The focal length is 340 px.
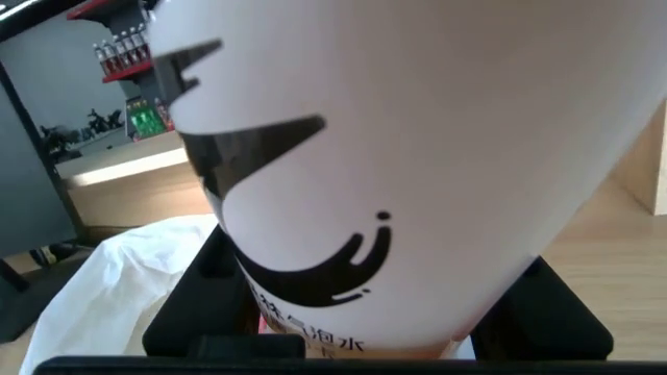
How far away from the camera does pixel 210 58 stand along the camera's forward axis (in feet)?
0.151

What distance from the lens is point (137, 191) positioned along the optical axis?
1.975 feet

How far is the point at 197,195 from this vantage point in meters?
0.584

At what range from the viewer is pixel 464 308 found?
6.9 centimetres

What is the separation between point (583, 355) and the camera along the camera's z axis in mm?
64

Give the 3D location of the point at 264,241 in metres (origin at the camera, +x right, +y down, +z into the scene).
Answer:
(-0.013, 0.010, 0.063)

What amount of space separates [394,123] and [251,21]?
0.022m

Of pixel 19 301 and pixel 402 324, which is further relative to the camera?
pixel 19 301

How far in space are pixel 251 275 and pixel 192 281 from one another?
0.017 m

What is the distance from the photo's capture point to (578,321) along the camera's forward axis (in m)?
0.069

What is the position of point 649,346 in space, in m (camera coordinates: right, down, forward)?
(0.222, 0.112, 0.242)

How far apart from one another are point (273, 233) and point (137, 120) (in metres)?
2.402

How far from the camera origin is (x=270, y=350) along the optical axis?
0.208 ft

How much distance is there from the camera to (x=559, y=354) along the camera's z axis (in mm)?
64

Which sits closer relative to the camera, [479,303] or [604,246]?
[479,303]

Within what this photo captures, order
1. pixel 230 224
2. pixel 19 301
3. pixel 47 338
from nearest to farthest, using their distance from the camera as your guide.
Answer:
pixel 230 224 < pixel 47 338 < pixel 19 301

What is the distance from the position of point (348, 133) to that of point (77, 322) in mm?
420

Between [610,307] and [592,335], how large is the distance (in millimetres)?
277

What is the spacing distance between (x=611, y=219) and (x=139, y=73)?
2.384 metres

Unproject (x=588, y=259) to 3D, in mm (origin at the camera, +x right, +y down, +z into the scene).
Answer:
(238, 68, 319)

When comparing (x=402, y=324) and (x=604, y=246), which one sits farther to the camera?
(x=604, y=246)

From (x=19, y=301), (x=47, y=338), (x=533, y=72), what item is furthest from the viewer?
(x=19, y=301)

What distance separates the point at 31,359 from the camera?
0.989ft
